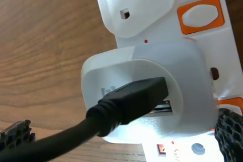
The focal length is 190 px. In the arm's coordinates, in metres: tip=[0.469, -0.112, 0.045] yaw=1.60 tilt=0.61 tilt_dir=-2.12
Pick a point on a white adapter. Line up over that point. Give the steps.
White adapter: at (140, 76)
Where the gripper would land: (115, 131)
Gap right in the image ≈ 0.016 m
Gap up in the image ≈ 0.031 m
Image right, in the arm's axes = (cos(yaw), sin(yaw)) = (cos(1.60), sin(1.60)) = (-0.029, 1.000)
Image up, in the arm's axes = (-sin(yaw), cos(yaw)) = (-1.000, -0.029)
Move = gap right * image right + gap up * image up = 0.016 * (-0.029, 1.000) + 0.031 * (-1.000, -0.029) = (-0.031, 0.015) m
Target = tip + move = (0.469, -0.112) + (-0.031, 0.015) = (0.438, -0.097) m
Distance to move = sqrt((-0.031)^2 + 0.015^2) = 0.034 m
Lined up already (within 0.02 m)? 0.034 >= 0.02, so no
